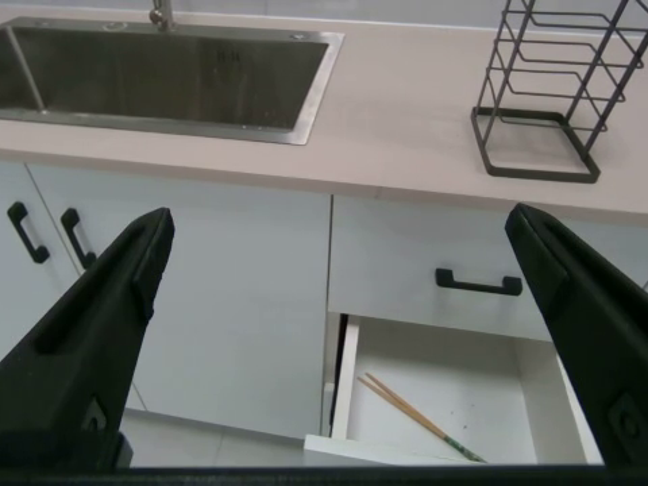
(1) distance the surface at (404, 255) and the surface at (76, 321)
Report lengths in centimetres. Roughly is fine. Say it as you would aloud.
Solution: forty-seven centimetres
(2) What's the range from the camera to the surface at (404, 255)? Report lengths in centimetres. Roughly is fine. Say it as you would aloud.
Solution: fifty-three centimetres
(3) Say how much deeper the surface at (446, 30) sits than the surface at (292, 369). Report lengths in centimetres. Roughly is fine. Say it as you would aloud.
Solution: fifteen centimetres
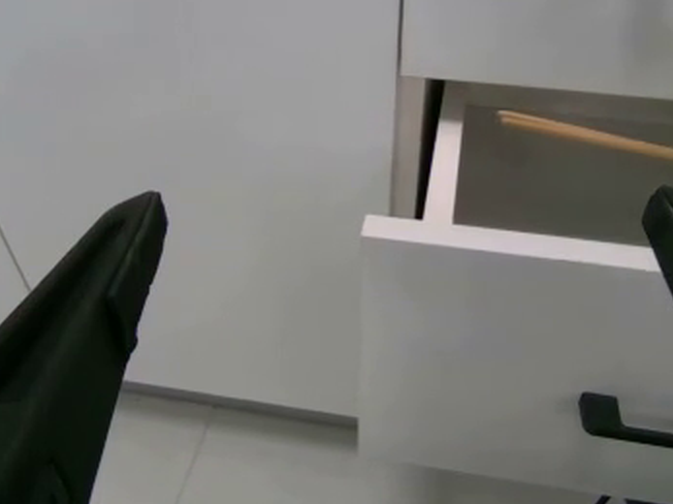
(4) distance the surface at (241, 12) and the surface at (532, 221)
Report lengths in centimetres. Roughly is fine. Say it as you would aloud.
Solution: thirty-one centimetres
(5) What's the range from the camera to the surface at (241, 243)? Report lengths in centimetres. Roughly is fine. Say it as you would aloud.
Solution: fifty-six centimetres
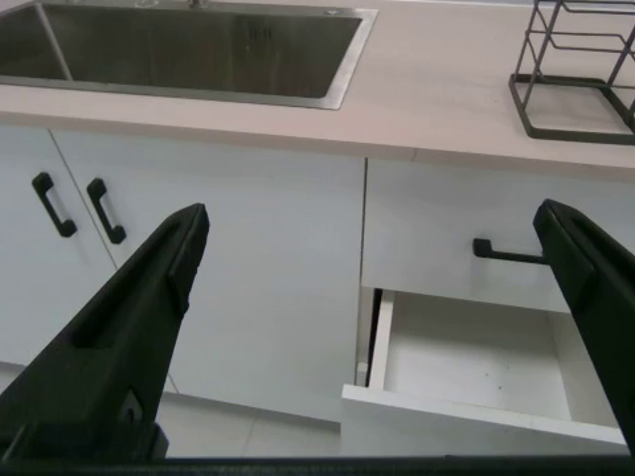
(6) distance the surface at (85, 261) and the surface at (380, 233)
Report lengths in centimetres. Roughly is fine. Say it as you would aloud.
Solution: forty-six centimetres
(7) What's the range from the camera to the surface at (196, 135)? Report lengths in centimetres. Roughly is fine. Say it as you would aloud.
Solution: forty-seven centimetres
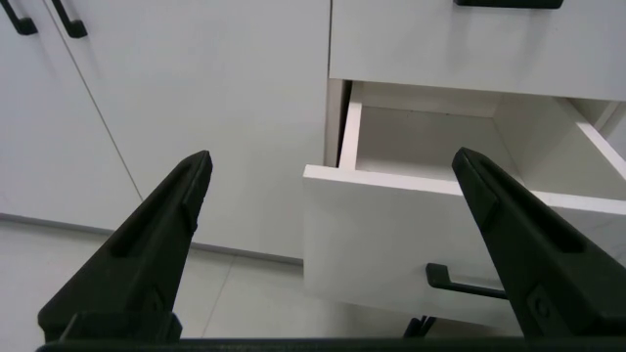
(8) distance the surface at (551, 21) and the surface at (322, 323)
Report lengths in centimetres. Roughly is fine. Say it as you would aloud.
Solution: sixty-one centimetres
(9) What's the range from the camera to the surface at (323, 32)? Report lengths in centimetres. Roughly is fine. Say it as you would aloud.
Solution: thirty-eight centimetres
